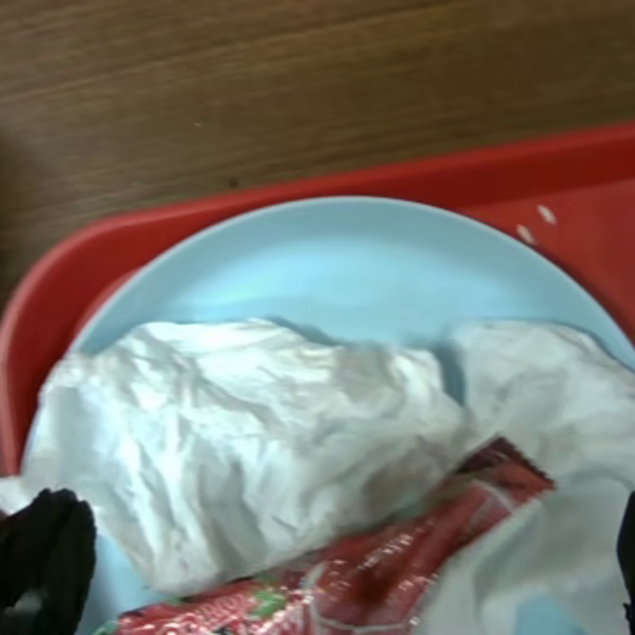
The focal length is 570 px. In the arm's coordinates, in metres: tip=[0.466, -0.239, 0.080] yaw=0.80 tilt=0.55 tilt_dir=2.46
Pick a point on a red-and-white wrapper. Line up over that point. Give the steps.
Red-and-white wrapper: pixel (374, 565)
Spot straight below the gripper: (364, 463)
Offset right in the picture ≈ 0.004 m
Offset up in the picture ≈ -0.021 m
Picture right, in the arm's axes = (cos(yaw), sin(yaw)) = (cos(0.80), sin(0.80)) = (0.697, 0.717)
Picture up, in the arm's axes = (-sin(yaw), cos(yaw)) = (-0.717, 0.697)
Move = offset right × picture right + offset up × picture up = 0.004 × (0.697, 0.717) + (-0.021) × (-0.717, 0.697) = (0.018, -0.012) m
Goal = tip + move = (0.466, -0.239) + (0.018, -0.012) = (0.484, -0.251) m
Length of the move = √(0.018² + (-0.012)²) = 0.022 m
Lined up already (within 0.02 m)? 0.022 ≥ 0.02, so no
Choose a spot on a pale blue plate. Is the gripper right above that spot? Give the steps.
Pale blue plate: pixel (320, 265)
Spot straight below the gripper: (364, 463)
Offset right in the picture ≈ -0.013 m
Offset up in the picture ≈ 0.055 m
Picture right, in the arm's axes = (cos(yaw), sin(yaw)) = (cos(0.80), sin(0.80)) = (0.697, 0.717)
Picture up, in the arm's axes = (-sin(yaw), cos(yaw)) = (-0.717, 0.697)
Move = offset right × picture right + offset up × picture up = -0.013 × (0.697, 0.717) + 0.055 × (-0.717, 0.697) = (-0.048, 0.029) m
Goal = tip + move = (0.466, -0.239) + (-0.048, 0.029) = (0.418, -0.210) m
Length of the move = √((-0.048)² + 0.029²) = 0.056 m
Lined up (within 0.02 m)? 0.056 ≥ 0.02, so no
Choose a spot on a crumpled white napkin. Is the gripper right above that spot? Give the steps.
Crumpled white napkin: pixel (233, 440)
Spot straight below the gripper: (364, 463)
Offset right in the picture ≈ -0.037 m
Offset up in the picture ≈ 0.004 m
Picture right, in the arm's axes = (cos(yaw), sin(yaw)) = (cos(0.80), sin(0.80)) = (0.697, 0.717)
Picture up, in the arm's axes = (-sin(yaw), cos(yaw)) = (-0.717, 0.697)
Move = offset right × picture right + offset up × picture up = -0.037 × (0.697, 0.717) + 0.004 × (-0.717, 0.697) = (-0.029, -0.024) m
Goal = tip + move = (0.466, -0.239) + (-0.029, -0.024) = (0.437, -0.263) m
Length of the move = √((-0.029)² + (-0.024)²) = 0.038 m
Lined up (within 0.02 m)? 0.038 ≥ 0.02, so no
